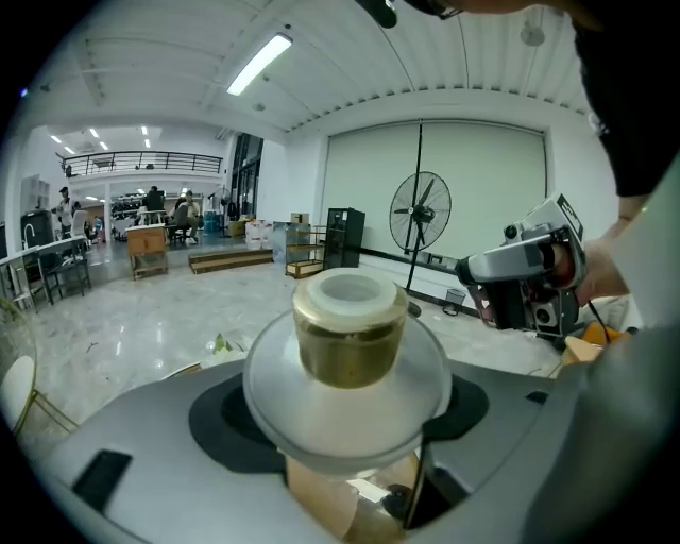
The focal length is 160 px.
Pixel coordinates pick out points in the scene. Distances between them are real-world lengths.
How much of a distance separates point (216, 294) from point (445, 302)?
2765 mm

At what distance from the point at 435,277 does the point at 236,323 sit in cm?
225.2

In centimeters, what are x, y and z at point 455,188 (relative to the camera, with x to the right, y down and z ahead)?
(149.7, -112.8, 171.7)

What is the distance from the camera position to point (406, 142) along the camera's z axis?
75.75 inches

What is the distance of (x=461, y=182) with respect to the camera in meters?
1.65

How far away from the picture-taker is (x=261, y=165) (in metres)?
3.72

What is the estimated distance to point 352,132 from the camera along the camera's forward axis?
2.36 metres

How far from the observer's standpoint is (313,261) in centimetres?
271.9

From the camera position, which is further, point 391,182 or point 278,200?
point 278,200

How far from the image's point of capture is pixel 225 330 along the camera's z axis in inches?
41.77

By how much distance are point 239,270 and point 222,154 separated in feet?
25.35

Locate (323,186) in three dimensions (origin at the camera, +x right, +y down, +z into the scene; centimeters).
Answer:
(-36.1, -172.7, 293.0)

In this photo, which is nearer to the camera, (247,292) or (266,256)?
(247,292)

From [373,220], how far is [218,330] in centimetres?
244.4

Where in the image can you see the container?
[349, 334]

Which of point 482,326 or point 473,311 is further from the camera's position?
point 473,311

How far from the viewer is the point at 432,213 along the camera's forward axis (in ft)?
4.52

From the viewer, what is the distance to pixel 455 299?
167.9cm
